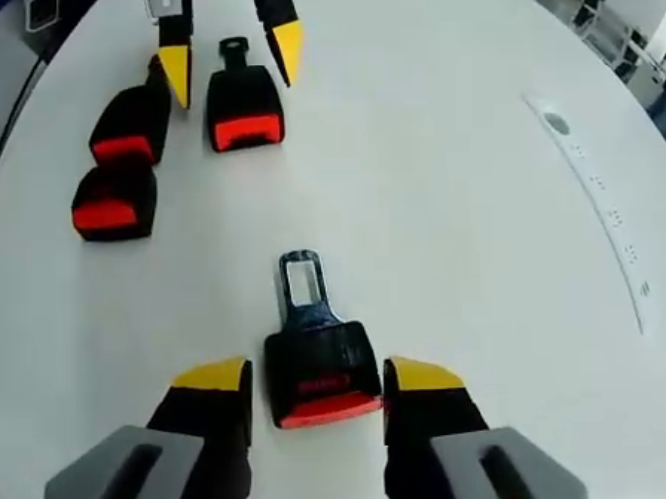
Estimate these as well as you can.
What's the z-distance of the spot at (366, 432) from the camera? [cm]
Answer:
15 cm
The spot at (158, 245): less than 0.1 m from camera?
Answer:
no
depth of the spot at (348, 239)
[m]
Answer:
0.19 m
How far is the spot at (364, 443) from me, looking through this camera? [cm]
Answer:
14 cm
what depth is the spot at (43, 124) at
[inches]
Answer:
8 in
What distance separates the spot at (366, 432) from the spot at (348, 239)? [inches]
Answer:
4 in
